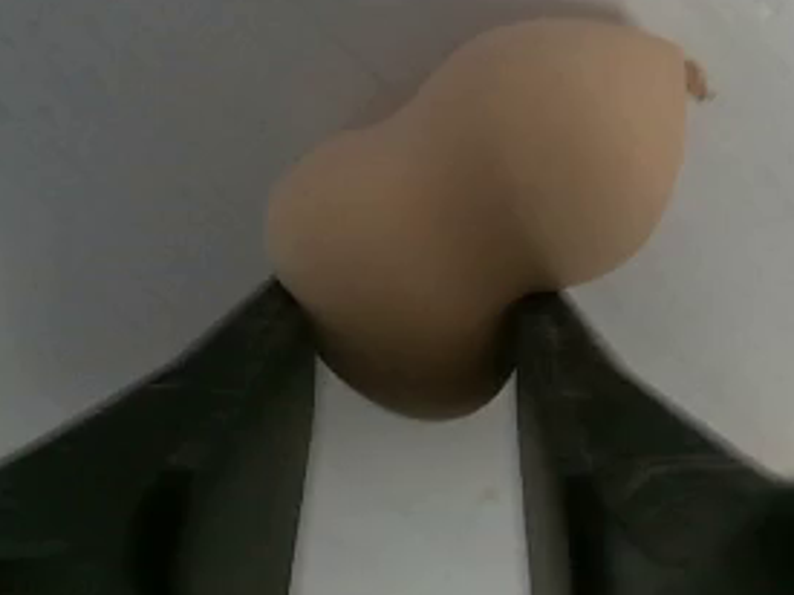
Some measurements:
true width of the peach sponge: 1.1 inches
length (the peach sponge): 2.1 inches
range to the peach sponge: 5.0 inches
